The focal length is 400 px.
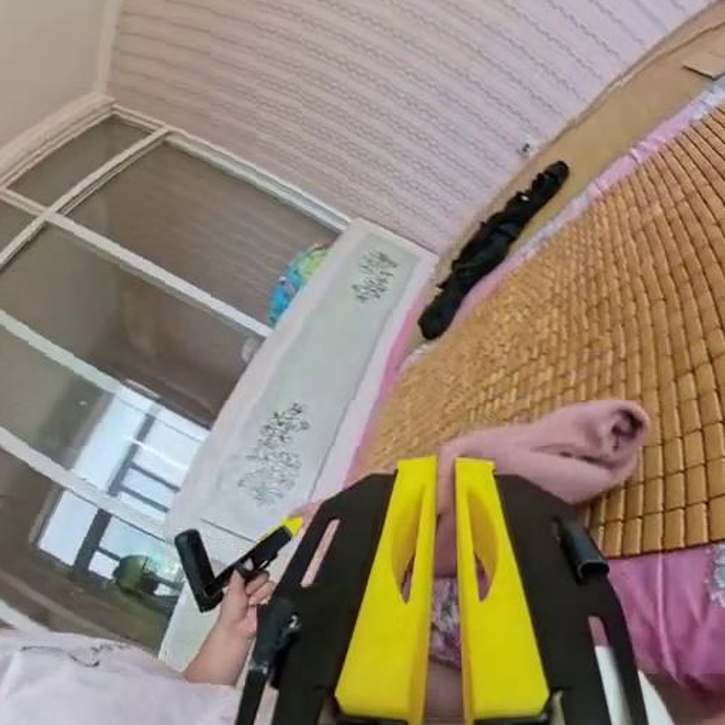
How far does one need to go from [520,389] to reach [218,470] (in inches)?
44.53

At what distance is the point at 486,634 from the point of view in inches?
2.21

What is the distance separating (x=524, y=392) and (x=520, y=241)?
68.9 centimetres

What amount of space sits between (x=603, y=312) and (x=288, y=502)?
3.981 feet

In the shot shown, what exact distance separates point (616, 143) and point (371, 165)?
1.406 m

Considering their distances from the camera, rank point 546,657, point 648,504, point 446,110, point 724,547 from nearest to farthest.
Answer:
point 546,657, point 724,547, point 648,504, point 446,110

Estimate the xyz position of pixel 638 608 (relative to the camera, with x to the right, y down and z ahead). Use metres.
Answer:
(0.248, 0.215, 0.250)

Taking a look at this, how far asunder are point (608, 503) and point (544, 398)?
0.840 feet

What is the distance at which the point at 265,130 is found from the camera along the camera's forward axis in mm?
2111

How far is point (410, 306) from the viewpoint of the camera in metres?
2.036

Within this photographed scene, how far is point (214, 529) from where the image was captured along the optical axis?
1275 millimetres

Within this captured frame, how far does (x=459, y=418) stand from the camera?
860 millimetres

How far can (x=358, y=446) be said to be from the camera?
1.579 m

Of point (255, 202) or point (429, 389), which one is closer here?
point (429, 389)

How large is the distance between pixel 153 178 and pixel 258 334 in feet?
4.542

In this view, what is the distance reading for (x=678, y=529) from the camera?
0.262 metres

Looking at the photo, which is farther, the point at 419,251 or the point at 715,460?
the point at 419,251

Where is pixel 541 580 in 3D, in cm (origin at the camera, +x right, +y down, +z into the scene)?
(3.5, 4.2, 6.4)

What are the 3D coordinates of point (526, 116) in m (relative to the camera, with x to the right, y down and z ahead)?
(0.663, -1.156, 1.561)

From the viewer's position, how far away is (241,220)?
2.336 meters

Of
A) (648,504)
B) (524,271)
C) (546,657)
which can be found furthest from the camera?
(524,271)

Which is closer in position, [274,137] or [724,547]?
[724,547]

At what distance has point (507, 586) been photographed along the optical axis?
0.211 feet
